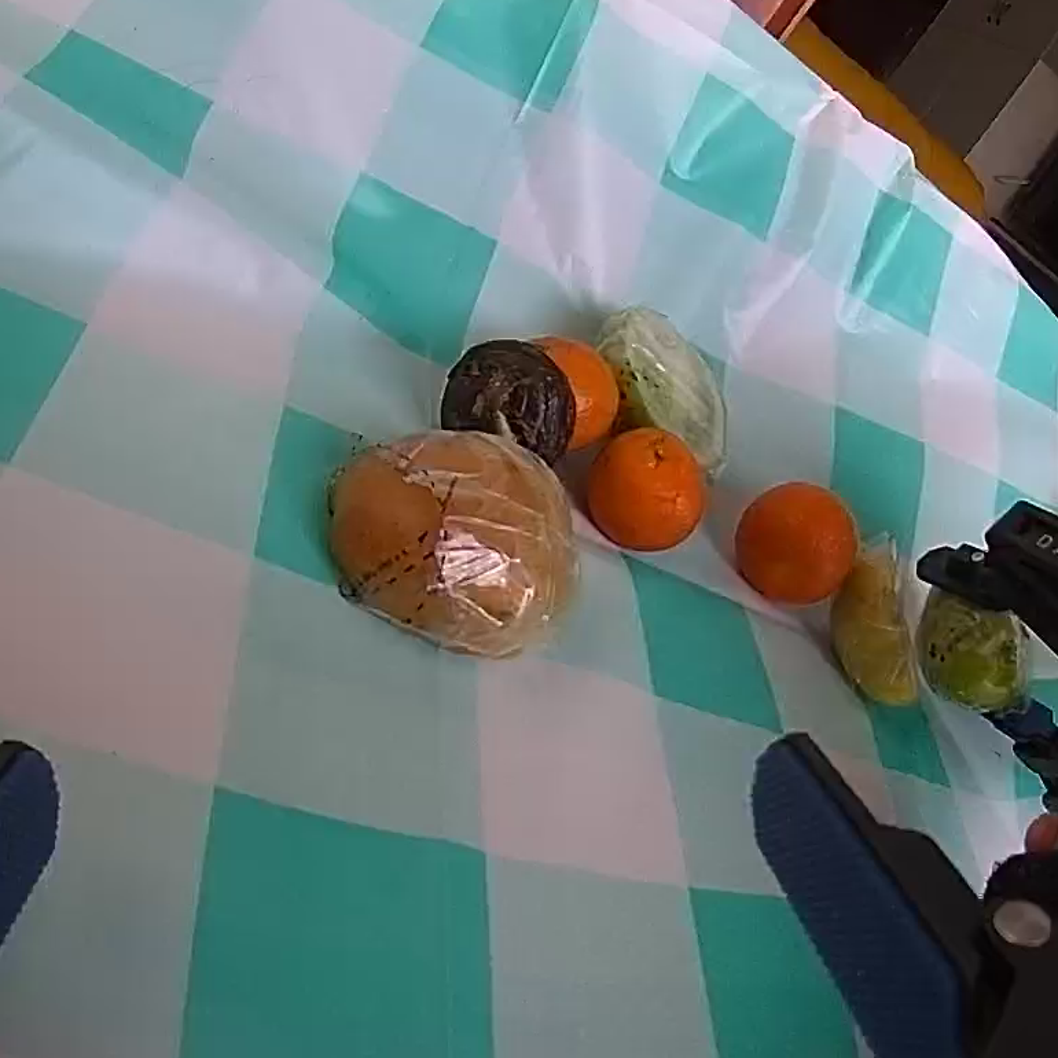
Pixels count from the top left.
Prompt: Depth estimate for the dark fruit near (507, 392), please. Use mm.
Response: roughly 232 mm

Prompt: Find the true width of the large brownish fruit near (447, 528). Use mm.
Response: roughly 57 mm

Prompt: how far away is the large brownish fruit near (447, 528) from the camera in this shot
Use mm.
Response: roughly 183 mm

